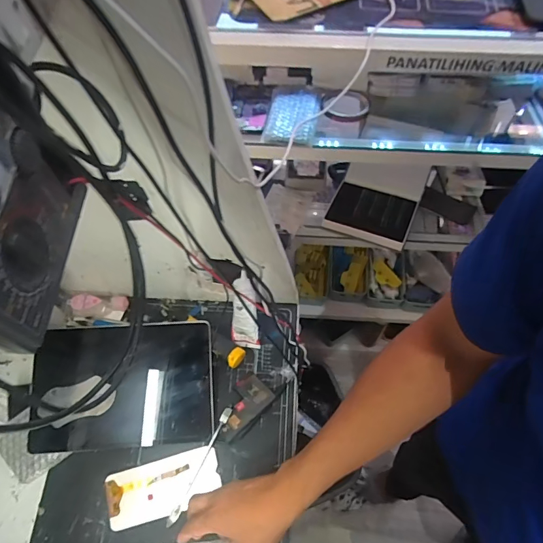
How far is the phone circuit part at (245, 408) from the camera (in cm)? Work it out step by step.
Opposite edges: (269, 386), (223, 438)
Physical size: about 10.2 cm
Apparent size = sqrt((269 - 223)^2 + (438 - 386)^2) = 69 px
Focal length: about 400 px
Distance = focal length * physical size / apparent size = 400 * 10.2 / 69 = 59.1 cm
